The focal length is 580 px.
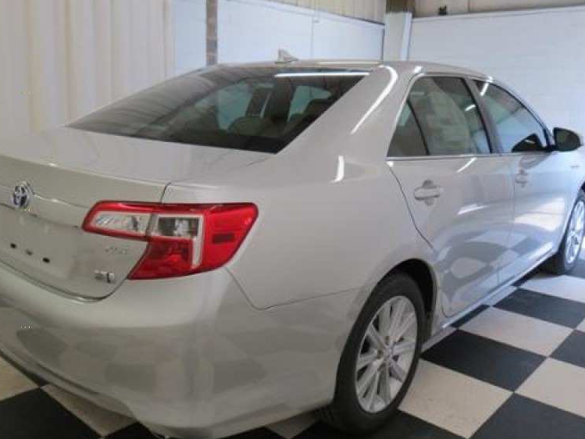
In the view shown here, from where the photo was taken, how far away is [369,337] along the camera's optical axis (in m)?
1.62

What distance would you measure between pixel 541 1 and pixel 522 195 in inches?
264

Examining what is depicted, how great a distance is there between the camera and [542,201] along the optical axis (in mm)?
2685

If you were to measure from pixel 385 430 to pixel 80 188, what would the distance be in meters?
1.14

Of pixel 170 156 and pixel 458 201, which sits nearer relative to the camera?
pixel 170 156

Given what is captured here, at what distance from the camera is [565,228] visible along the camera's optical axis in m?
3.22

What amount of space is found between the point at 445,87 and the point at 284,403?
4.27 ft

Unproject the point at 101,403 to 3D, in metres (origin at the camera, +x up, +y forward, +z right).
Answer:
(-0.40, 1.25, -0.42)

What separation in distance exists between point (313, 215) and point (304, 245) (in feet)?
0.26

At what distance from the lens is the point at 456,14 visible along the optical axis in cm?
866

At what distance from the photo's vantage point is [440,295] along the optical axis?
1.94m

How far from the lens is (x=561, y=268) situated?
3.42 metres

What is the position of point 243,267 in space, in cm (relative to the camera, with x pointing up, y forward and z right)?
(-10, 119, -10)

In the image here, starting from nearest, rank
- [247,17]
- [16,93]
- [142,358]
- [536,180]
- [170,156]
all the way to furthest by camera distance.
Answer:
[142,358] < [170,156] < [536,180] < [16,93] < [247,17]

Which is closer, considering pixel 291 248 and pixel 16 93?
pixel 291 248

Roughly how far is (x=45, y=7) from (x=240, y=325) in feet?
11.7

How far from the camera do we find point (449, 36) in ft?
28.4

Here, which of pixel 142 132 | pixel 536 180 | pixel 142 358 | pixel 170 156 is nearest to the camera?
pixel 142 358

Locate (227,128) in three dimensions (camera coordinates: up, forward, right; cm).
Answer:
(25, 163, -18)

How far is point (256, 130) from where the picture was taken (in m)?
1.57

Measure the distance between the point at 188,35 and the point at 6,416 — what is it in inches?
207

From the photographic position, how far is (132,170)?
1251 mm

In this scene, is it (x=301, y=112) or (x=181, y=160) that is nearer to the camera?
(x=181, y=160)
